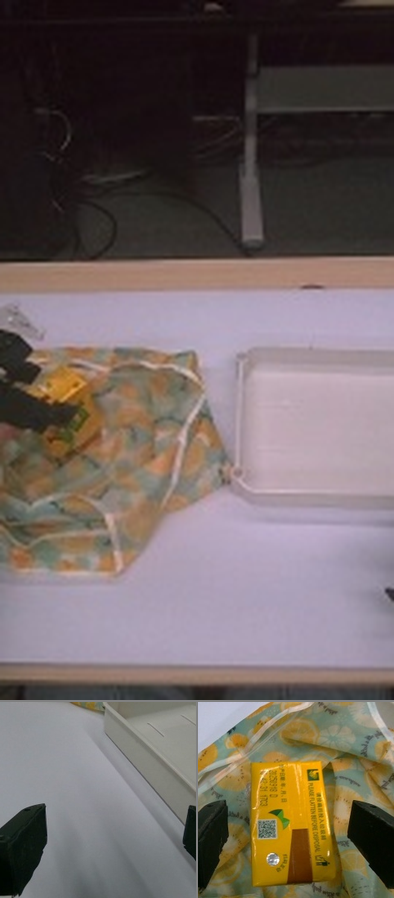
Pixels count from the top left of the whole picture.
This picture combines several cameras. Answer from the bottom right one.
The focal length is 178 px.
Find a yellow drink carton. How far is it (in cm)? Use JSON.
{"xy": [289, 828], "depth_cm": 8.9}
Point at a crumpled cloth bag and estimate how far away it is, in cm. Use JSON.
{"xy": [201, 775], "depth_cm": 18.7}
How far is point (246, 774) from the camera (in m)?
0.199
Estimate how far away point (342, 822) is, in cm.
16.0
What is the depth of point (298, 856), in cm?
8.5
